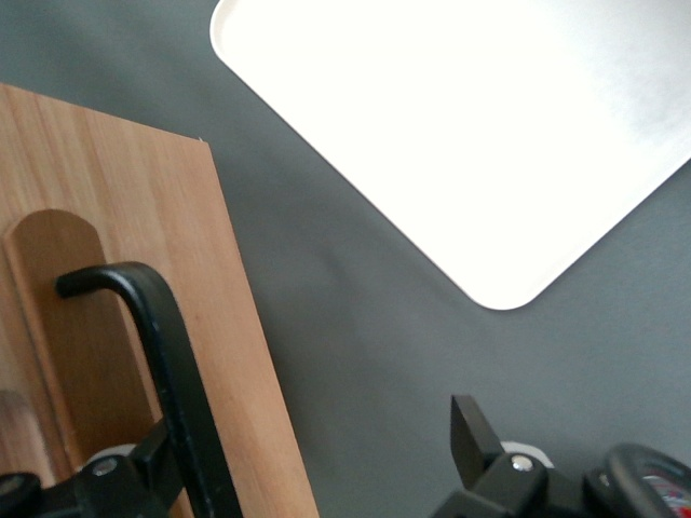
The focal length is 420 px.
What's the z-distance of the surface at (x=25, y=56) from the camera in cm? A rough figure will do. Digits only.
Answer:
46
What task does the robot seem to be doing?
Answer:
Reaching for a handle
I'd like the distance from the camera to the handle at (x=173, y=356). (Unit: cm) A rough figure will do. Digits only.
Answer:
11
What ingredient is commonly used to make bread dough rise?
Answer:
Yeast
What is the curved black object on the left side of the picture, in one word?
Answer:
Handle
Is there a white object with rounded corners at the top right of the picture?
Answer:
Yes, there is a white object with rounded corners at the top right.
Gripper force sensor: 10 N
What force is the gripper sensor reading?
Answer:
The gripper force sensor is reading 10 N.
